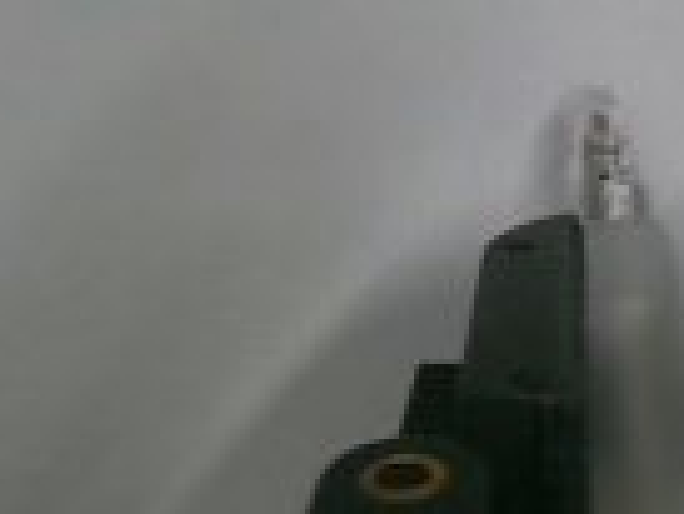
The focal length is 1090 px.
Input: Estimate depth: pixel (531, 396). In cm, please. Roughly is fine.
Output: Approx. 7 centimeters
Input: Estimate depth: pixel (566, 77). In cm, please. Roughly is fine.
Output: Approx. 12 centimeters
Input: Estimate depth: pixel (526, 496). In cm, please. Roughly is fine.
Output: Approx. 7 centimeters
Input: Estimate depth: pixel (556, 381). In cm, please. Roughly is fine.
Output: Approx. 7 centimeters
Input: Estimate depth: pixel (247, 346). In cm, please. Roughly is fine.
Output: Approx. 12 centimeters
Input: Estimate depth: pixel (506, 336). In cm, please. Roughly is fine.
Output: Approx. 8 centimeters
